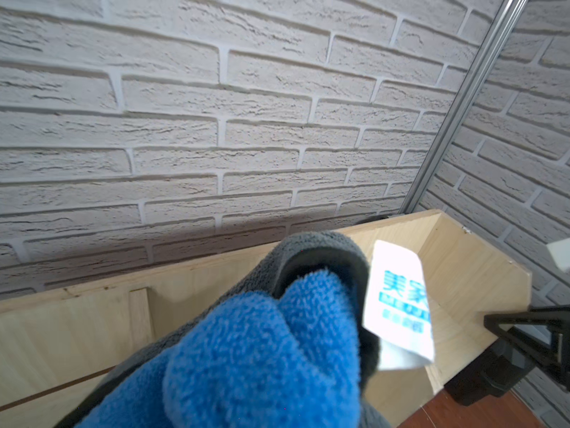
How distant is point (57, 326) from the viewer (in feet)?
0.538

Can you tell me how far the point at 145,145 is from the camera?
384 mm

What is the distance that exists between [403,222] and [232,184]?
31.9 cm

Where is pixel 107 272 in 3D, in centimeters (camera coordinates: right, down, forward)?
(-34.6, 10.8, 48.2)

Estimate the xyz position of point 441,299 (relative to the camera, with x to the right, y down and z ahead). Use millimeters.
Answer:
(246, 126, 363)

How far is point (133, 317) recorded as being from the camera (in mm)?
180

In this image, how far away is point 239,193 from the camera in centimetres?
50.0

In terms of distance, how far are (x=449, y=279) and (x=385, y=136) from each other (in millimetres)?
356

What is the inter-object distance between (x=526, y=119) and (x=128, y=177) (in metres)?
0.819

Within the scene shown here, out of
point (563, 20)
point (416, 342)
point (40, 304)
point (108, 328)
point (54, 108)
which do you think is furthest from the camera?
point (563, 20)

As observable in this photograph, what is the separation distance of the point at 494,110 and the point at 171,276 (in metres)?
0.770

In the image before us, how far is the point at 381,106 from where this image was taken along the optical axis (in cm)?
52.7

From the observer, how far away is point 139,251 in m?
0.483

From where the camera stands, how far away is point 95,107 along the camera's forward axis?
0.335m

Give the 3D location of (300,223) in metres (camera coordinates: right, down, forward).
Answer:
(0.041, 0.024, 0.624)

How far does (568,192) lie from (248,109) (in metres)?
0.658

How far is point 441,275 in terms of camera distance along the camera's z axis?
0.359 m

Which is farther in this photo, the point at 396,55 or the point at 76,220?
the point at 396,55

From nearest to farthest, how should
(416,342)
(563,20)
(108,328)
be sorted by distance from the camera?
(416,342), (108,328), (563,20)

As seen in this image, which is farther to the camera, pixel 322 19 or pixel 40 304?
pixel 322 19

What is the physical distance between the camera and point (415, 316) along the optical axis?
68 mm

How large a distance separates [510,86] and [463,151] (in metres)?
0.158

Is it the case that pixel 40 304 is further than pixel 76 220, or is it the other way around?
pixel 76 220
